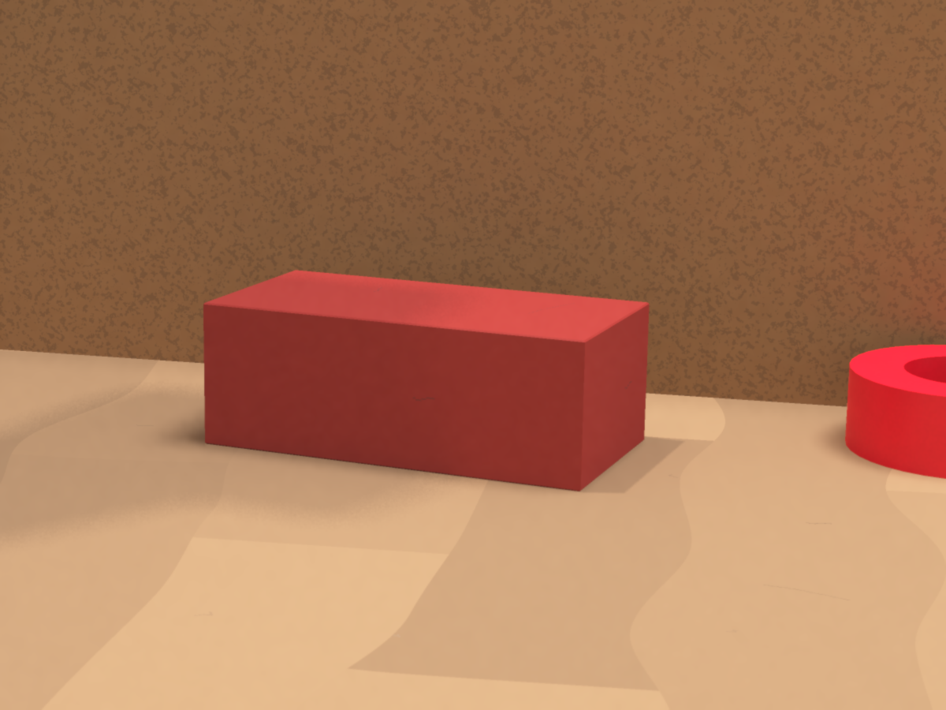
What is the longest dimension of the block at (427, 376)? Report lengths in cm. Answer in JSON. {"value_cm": 10.4}
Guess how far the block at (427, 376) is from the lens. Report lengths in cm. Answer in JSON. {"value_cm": 45.6}
